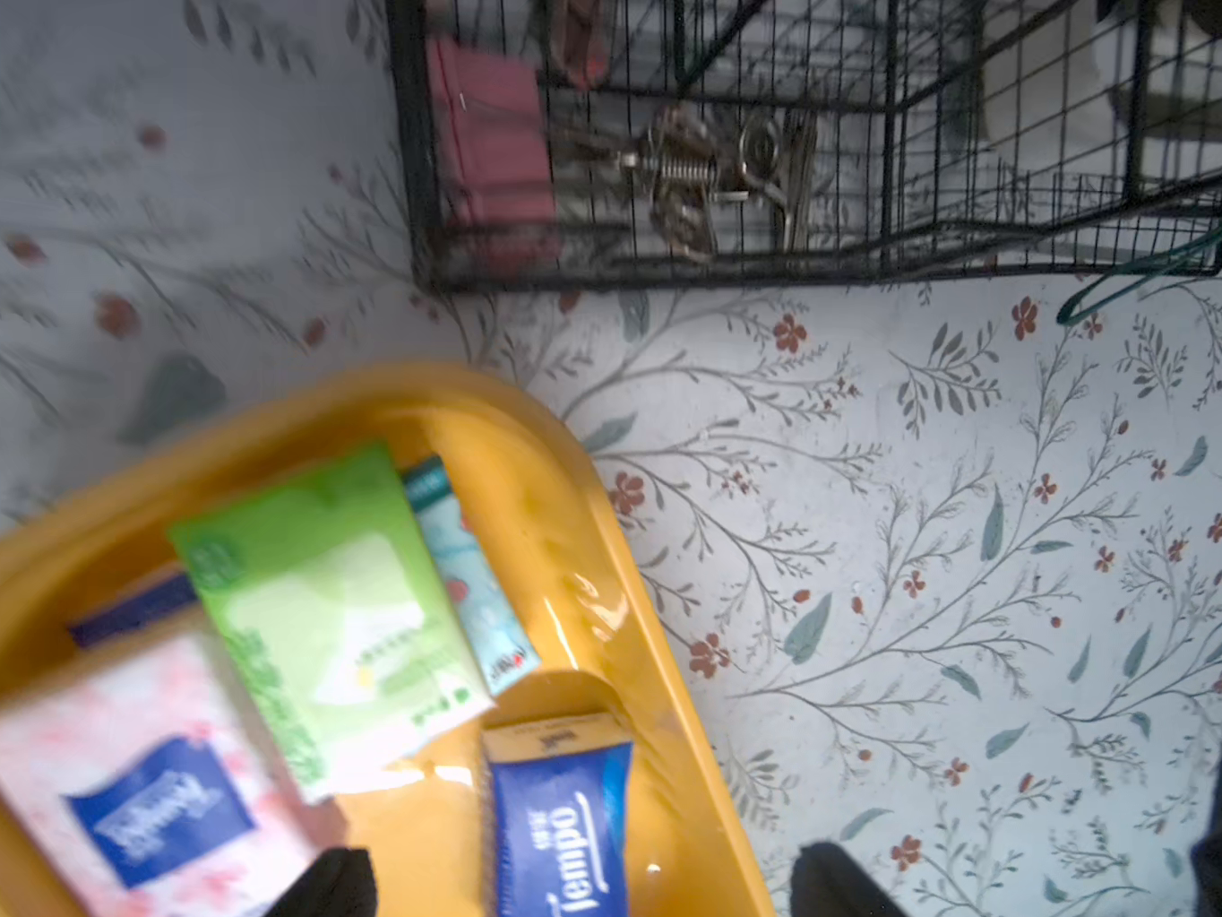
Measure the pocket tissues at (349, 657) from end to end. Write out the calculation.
Actual size ≈ 7.0 cm
Edge pixels: (276, 485), (395, 762)
Apparent size = √((395 - 276)² + (762 - 485)²) = 301 px
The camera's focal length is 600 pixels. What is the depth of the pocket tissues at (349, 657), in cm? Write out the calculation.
Distance from the camera = focal length × actual size / apparent size = 600 × 7.0 / 301 = 14.0 cm
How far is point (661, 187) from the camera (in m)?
0.201
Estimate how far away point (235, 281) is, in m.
0.180
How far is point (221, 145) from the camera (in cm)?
17.3
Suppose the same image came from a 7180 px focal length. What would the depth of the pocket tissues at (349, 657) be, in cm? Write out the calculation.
Distance from the camera = focal length × actual size / apparent size = 7180 × 7.0 / 301 = 167.0 cm
